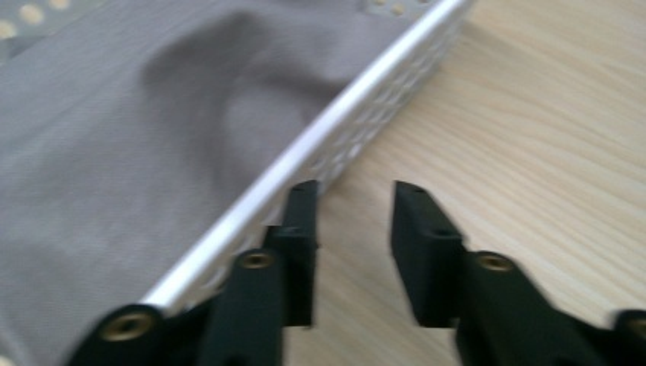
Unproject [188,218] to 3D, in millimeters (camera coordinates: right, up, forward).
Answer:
(-67, -18, 166)

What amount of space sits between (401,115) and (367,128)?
0.130ft

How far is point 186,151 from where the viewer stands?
180mm

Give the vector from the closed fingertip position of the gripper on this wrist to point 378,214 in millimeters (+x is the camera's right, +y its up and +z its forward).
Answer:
(20, -7, 56)

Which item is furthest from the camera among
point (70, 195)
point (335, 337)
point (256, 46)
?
point (256, 46)

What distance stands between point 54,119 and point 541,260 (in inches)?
10.52

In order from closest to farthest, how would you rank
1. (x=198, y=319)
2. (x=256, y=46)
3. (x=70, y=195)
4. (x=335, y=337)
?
(x=198, y=319)
(x=335, y=337)
(x=70, y=195)
(x=256, y=46)

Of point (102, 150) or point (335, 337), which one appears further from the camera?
point (102, 150)

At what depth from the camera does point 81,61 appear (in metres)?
0.20

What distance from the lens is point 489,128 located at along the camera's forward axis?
0.619 ft

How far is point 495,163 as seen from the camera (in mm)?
180

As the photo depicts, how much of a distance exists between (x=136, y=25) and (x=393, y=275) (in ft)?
0.72

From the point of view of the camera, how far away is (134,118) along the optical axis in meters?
0.18

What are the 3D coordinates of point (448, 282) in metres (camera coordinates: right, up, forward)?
(0.029, -0.023, 0.075)

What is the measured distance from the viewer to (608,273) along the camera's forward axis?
6.14 inches

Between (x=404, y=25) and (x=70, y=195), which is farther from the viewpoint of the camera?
(x=404, y=25)

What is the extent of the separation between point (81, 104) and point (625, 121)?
31.4 cm

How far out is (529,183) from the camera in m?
0.17

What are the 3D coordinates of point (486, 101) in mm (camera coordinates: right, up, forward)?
(99, 49, 197)

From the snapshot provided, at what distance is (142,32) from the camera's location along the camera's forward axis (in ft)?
0.68

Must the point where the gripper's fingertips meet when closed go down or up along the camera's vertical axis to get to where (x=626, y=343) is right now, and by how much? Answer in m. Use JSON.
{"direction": "down", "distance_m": 0.019}

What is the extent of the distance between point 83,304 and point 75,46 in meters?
0.16

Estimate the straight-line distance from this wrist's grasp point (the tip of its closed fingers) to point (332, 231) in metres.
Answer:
0.05

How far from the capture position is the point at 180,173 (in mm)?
175

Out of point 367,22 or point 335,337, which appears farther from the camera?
point 367,22

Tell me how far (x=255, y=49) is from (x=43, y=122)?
0.13 m

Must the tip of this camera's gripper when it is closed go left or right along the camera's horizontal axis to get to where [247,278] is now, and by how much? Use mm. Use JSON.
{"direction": "left", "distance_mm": 23}
